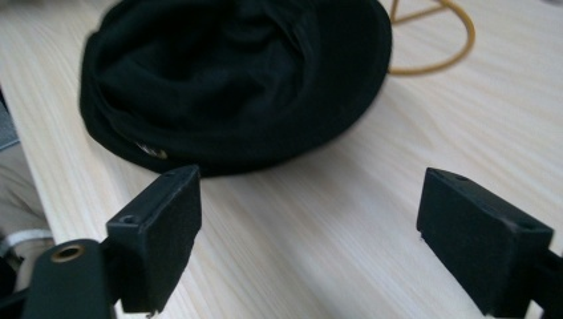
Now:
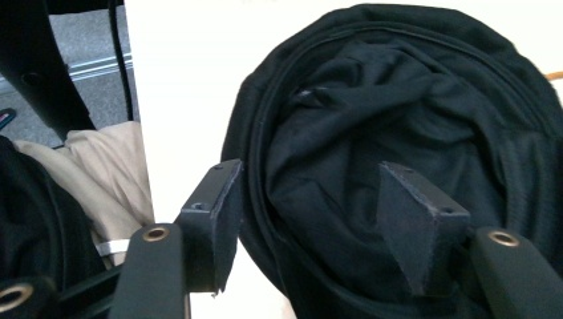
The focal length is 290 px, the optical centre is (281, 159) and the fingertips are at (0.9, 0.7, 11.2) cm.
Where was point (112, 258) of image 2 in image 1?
[13, 252]
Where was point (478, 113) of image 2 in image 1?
[266, 8]
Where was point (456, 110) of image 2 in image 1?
[253, 13]
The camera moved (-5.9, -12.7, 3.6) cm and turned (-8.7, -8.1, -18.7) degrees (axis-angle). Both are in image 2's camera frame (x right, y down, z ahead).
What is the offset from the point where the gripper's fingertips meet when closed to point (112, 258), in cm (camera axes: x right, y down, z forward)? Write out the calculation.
In image 1: (13, 252)
Lens distortion: small
With the camera's turn undone = (13, 252) rotated by (8.7, 8.1, 18.7) degrees = (76, 126)
Parallax in y = 126 − 258 = -132 px
Pixels from centre = 126 − 159 = -33 px
Depth = (focal length × move down − pixels from centre × move ahead) ÷ parallax = (290 × (-12.7) − (-33) × 3.6) ÷ (-132) = (-3683 − (-118.8)) ÷ (-132) = -3564.2 ÷ (-132) = 27.0 cm
Right of the camera ≈ -15.9 cm
Down from the camera ≈ 9.4 cm
From the fingertips = (right, down, depth) − fingertips = (-15.9, 9.4, 27.0) − (0.9, 0.7, 11.2) = (-16.8, 8.7, 15.8) cm
Is that point where the fingertips would close? no
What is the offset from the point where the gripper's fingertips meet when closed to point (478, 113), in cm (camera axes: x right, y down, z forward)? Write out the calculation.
In image 1: (266, 8)
Lens distortion: small
With the camera's turn undone = (266, 8) rotated by (8.7, 8.1, 18.7) degrees = (370, -45)
Parallax in y = -45 − 113 = -158 px
Pixels from centre = -45 − 159 = -204 px
Depth = (focal length × move down − pixels from centre × move ahead) ÷ parallax = (290 × (-12.7) − (-204) × 3.6) ÷ (-158) = (-3683 − (-734.4)) ÷ (-158) = -2948.6 ÷ (-158) = 18.7 cm
Right of the camera ≈ 12.9 cm
Down from the camera ≈ -3.0 cm
From the fingertips = (right, down, depth) − fingertips = (12.9, -3.0, 18.7) − (0.9, 0.7, 11.2) = (12.0, -3.7, 7.5) cm
Is that point where the fingertips would close? no
